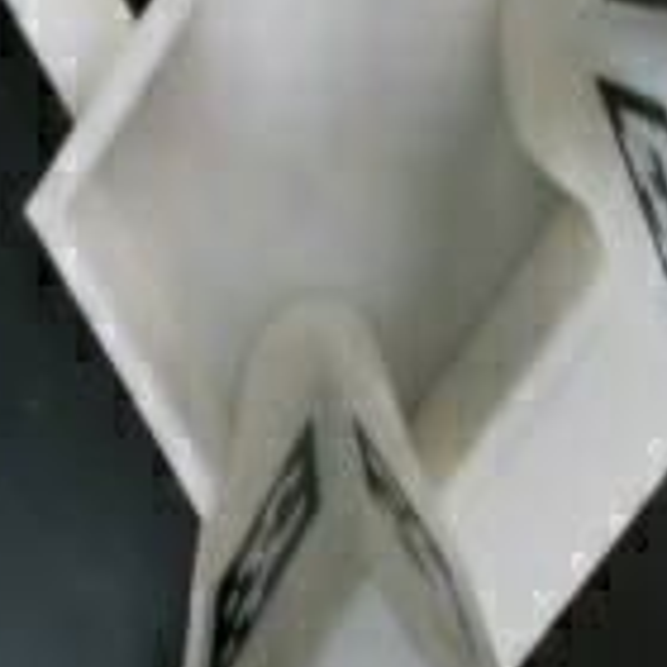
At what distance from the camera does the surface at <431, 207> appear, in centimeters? Roughly 15.0 cm from the viewpoint.
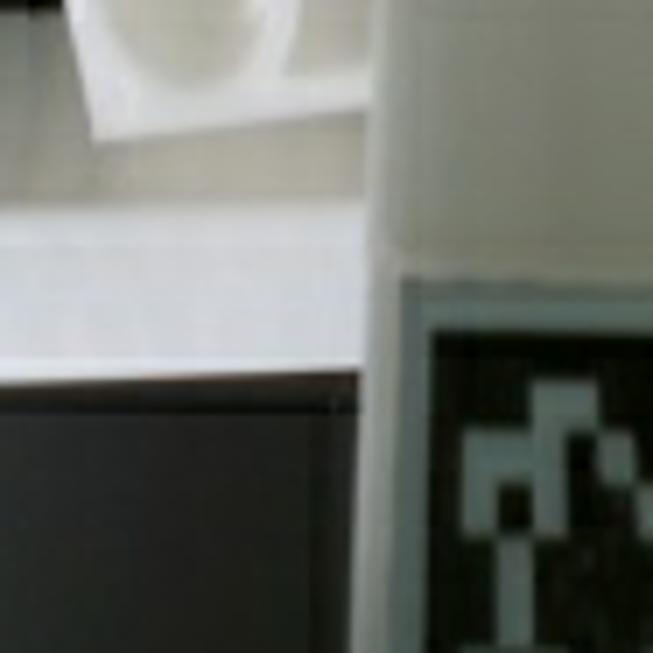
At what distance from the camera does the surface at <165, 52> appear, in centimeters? Roughly 16.9 cm from the viewpoint.
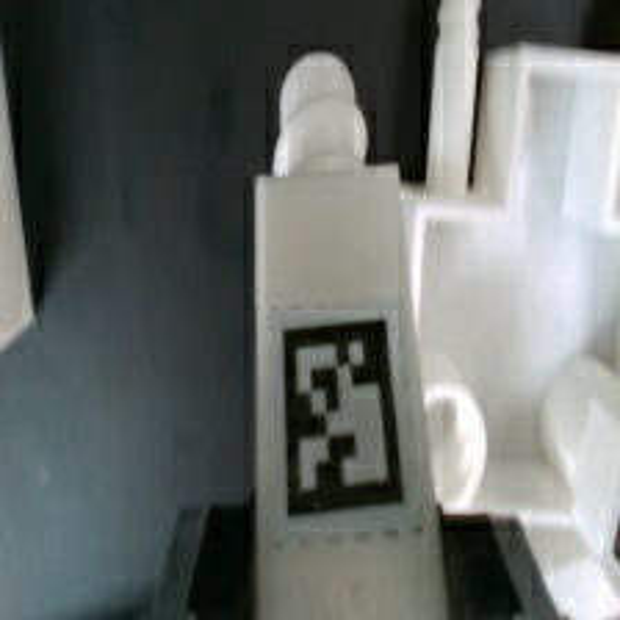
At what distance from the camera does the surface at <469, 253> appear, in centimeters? Roughly 18.2 cm from the viewpoint.
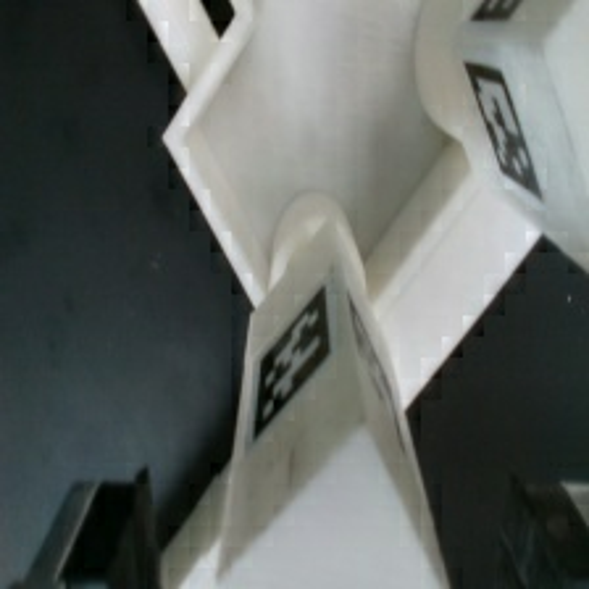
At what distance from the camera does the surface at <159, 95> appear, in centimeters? Roughly 15.0 cm from the viewpoint.
